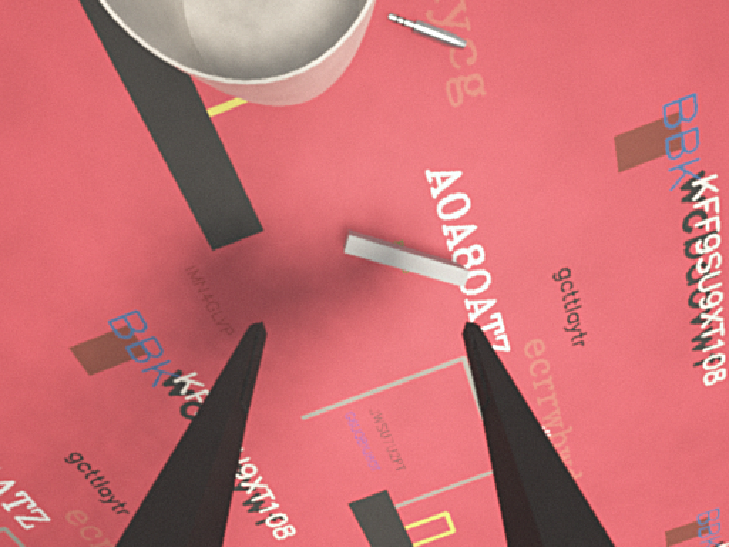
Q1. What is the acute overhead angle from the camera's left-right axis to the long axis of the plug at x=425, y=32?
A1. 17 deg

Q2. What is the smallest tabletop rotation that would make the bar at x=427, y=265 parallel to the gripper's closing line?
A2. 18 deg

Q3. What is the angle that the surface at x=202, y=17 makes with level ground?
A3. 0 deg

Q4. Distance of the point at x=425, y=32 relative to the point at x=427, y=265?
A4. 12 centimeters

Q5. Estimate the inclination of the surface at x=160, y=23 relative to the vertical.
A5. 3 deg

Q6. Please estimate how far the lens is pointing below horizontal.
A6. 72 deg

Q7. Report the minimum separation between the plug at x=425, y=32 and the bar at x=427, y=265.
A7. 11 centimeters

